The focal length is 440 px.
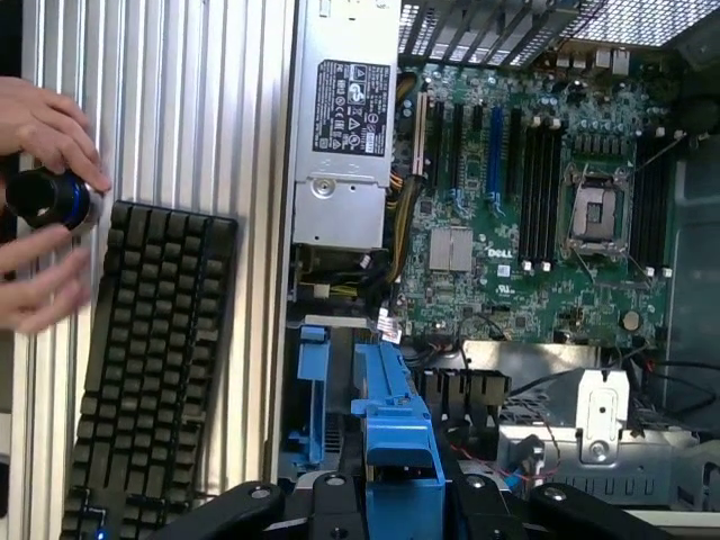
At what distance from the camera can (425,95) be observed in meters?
0.448

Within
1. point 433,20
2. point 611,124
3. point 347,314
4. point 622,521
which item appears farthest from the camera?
point 611,124

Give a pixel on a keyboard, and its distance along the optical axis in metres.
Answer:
[146,360], 0.446 metres

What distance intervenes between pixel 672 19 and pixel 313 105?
0.330 m

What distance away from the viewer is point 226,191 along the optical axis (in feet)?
1.548

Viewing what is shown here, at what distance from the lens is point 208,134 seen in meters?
0.469

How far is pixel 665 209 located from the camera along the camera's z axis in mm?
478

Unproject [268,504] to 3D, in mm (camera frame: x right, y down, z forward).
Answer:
(-19, 47, 90)

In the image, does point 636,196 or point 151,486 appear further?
point 636,196

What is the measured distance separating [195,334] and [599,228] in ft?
1.439

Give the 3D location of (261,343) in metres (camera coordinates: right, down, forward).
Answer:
(-0.105, 0.074, 0.477)

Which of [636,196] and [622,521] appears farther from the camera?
[636,196]

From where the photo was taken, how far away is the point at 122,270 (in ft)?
1.446

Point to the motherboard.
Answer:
(529, 169)

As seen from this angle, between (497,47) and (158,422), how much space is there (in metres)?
0.501

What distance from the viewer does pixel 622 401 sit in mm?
395

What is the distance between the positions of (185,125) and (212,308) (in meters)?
0.199

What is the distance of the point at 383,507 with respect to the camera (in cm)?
10.0

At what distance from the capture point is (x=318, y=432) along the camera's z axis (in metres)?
0.362
